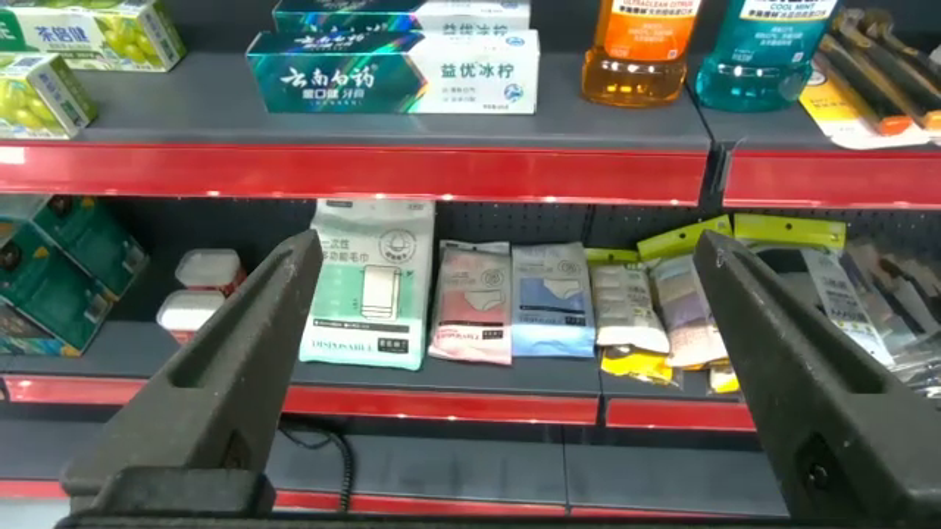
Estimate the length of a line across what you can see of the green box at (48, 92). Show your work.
True size ≈ 6.0 cm
Edges: (48, 55), (48, 138)
Size in pixels = 138 − 55 = 83 px
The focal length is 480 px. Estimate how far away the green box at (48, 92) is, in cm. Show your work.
Depth = focal length × true size / size in pixels = 480 × 6.0 / 83 = 34.7 cm
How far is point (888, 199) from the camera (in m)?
0.357
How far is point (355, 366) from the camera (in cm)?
70.6
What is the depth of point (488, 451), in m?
1.015
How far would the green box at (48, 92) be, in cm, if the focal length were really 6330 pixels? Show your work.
Depth = focal length × true size / size in pixels = 6330 × 6.0 / 83 = 457.6 cm
